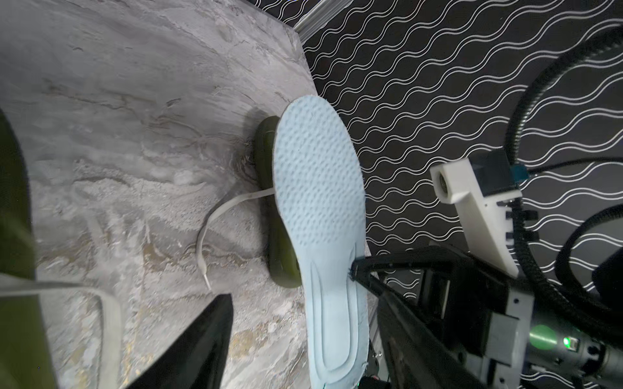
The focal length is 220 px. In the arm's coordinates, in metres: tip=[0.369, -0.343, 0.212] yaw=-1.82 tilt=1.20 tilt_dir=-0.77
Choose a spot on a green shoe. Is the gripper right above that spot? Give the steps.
Green shoe: pixel (284, 270)
Where the gripper would land: (143, 306)
Error right in the image ≈ 0.144 m
Error up in the image ≈ 0.039 m
Image right, in the arm's axes = (cos(yaw), sin(yaw)) = (cos(-1.82), sin(-1.82)) = (-0.247, -0.969)
Image up, in the arm's axes = (-sin(yaw), cos(yaw)) = (0.969, -0.247)
Move = error right × image right + error up × image up = 0.144 × (-0.247, -0.969) + 0.039 × (0.969, -0.247) = (0.002, -0.149) m
Target = tip + move = (0.369, -0.343) + (0.002, -0.149) = (0.371, -0.492) m
Distance to move = √(0.002² + (-0.149)²) = 0.149 m
Lined up (within 0.02 m)? 0.149 ≥ 0.02, so no
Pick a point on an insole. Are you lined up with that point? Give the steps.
Insole: pixel (316, 172)
Where the gripper would land: (143, 306)
Error right in the image ≈ 0.049 m
Error up in the image ≈ 0.095 m
Image right, in the arm's axes = (cos(yaw), sin(yaw)) = (cos(-1.82), sin(-1.82)) = (-0.247, -0.969)
Image up, in the arm's axes = (-sin(yaw), cos(yaw)) = (0.969, -0.247)
Move = error right × image right + error up × image up = 0.049 × (-0.247, -0.969) + 0.095 × (0.969, -0.247) = (0.080, -0.071) m
Target = tip + move = (0.369, -0.343) + (0.080, -0.071) = (0.449, -0.414) m
Distance to move = √(0.080² + (-0.071)²) = 0.107 m
Lined up (within 0.02 m)? 0.107 ≥ 0.02, so no
